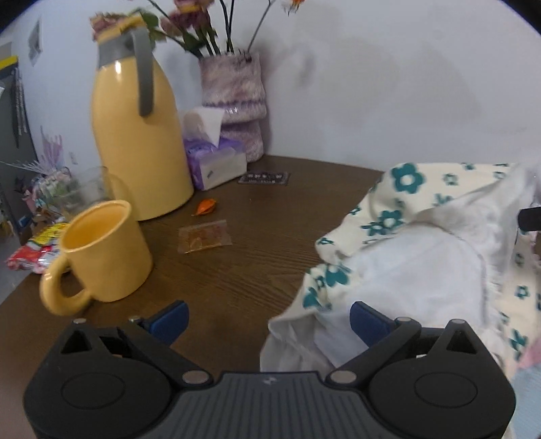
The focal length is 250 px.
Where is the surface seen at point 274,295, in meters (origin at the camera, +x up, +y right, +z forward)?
(-0.047, 0.003, 0.227)

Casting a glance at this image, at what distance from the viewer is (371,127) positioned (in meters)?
0.44

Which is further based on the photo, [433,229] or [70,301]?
[70,301]

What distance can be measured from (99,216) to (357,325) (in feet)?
0.93

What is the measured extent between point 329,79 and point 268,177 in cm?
24.3

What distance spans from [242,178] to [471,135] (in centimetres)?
46.1

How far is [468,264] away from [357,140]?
15.34 inches

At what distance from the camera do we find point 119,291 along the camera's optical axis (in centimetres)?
22.4

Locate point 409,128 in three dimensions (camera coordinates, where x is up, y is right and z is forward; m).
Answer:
(0.226, 0.271, 0.399)

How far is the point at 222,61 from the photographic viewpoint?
36.9cm

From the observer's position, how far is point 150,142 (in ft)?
0.98

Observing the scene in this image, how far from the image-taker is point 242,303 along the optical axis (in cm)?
22.1

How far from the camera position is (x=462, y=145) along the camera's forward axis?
1.166ft

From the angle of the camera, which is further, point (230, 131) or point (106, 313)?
point (230, 131)

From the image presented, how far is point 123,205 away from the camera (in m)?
0.24

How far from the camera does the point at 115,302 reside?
0.22m

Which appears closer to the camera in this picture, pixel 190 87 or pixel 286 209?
pixel 286 209

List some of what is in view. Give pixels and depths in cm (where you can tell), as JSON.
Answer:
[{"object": "cream garment", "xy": [423, 270], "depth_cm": 16.4}, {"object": "brown wooden table", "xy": [254, 220], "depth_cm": 33.1}, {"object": "yellow jug", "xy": [135, 142], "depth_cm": 28.4}, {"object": "yellow mug", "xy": [105, 250], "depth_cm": 20.2}, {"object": "tissue box", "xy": [216, 159], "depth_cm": 40.6}, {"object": "glass", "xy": [91, 186]}]
